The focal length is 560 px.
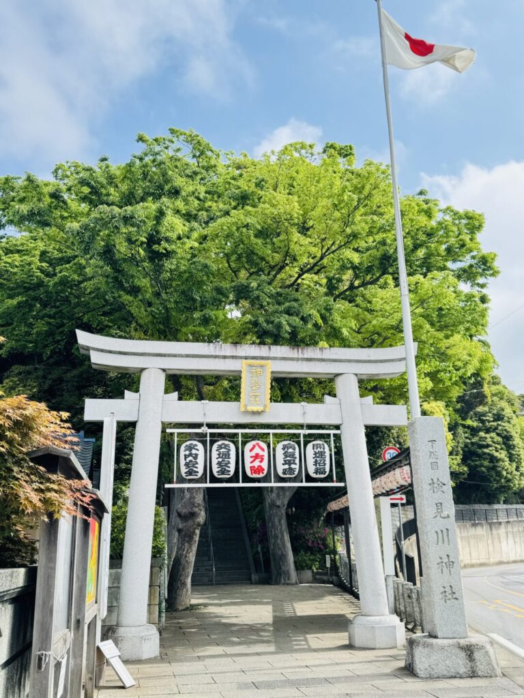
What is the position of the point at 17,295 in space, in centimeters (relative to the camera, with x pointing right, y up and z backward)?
(-792, 173, -1816)

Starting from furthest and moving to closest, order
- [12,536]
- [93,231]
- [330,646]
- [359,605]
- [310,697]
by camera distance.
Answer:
[359,605] > [93,231] > [330,646] > [310,697] > [12,536]

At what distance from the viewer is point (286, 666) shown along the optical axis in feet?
29.8

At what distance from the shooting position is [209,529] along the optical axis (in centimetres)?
2616

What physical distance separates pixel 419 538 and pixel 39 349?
14969 millimetres

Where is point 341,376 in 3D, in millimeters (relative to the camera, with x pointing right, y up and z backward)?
(1715, -596, -12102)

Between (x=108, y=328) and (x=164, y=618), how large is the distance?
381 inches

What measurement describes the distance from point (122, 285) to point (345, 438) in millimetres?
6878

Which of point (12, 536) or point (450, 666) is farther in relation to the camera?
point (450, 666)

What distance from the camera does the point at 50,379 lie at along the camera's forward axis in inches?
807

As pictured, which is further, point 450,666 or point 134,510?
point 134,510

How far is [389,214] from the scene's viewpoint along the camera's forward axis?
1714cm

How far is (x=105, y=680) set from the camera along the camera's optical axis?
8.20 meters

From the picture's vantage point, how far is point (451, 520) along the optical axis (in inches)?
350

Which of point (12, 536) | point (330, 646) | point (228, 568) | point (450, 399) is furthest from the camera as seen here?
point (228, 568)

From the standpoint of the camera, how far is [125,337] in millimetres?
18828

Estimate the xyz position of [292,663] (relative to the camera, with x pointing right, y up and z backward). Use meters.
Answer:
(0.50, -5.21, -9.27)

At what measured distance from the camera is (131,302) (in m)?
14.9

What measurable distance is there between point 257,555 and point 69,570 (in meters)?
20.7

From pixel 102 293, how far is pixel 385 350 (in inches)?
303

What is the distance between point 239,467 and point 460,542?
2562 cm

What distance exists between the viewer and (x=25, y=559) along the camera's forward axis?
5477mm
